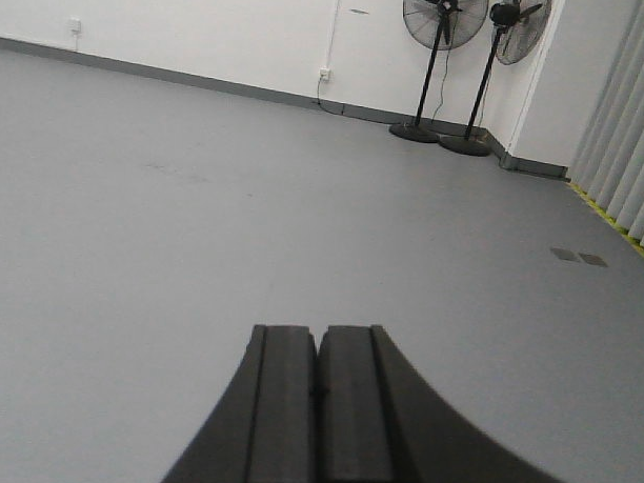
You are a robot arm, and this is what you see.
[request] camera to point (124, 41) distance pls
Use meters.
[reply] 4.185 meters
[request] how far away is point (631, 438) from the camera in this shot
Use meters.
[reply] 1.443 meters
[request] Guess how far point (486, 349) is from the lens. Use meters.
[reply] 1.691 meters
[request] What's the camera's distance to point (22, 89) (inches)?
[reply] 131.9 inches
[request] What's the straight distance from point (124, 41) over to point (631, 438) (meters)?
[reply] 4.260 meters
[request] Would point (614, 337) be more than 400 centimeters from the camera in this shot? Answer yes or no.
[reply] No
